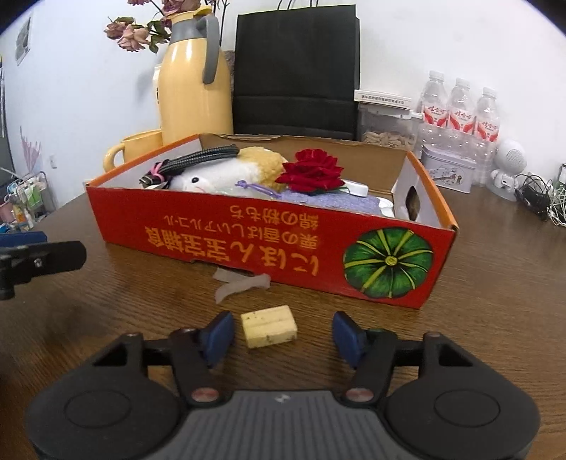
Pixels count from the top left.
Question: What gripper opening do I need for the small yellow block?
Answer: 3.1 cm

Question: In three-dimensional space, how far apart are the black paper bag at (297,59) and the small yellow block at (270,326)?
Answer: 48.5 cm

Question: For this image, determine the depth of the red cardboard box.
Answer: 16.2 cm

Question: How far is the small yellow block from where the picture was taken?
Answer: 15.4 cm

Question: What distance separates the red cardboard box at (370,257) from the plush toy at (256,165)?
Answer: 14.2 cm

